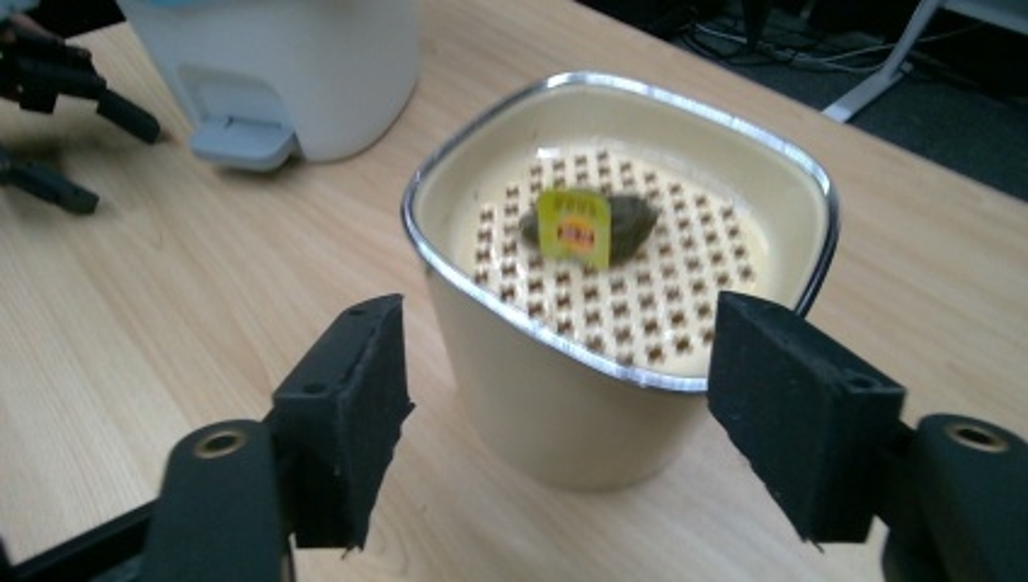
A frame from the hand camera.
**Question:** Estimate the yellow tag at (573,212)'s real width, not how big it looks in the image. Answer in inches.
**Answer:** approx. 1.1 in

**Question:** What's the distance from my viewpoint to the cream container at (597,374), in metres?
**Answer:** approx. 0.165 m

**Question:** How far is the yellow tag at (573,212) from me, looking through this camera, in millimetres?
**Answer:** approx. 191 mm

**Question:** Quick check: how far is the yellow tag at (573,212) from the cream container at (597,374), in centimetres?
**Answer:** approx. 6.1 cm

